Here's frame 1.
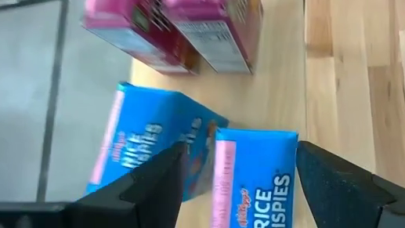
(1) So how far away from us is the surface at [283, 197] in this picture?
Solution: 11.3 cm
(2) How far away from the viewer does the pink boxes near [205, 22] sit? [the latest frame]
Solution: 16.2 cm
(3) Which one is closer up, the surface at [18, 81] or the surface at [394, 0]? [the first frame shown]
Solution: the surface at [394, 0]
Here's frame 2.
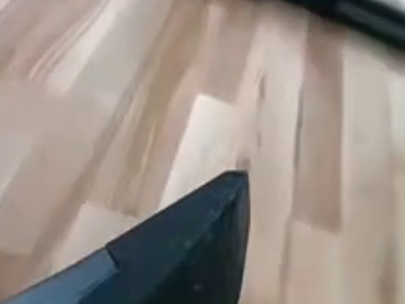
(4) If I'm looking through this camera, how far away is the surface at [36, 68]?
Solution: 48.2 cm
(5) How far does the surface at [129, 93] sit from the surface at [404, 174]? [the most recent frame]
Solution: 24.5 cm
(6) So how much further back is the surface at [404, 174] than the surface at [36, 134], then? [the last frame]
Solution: 8.9 cm
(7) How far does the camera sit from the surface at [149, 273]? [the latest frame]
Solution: 7.2 cm
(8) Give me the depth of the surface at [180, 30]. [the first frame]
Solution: 17.5 cm
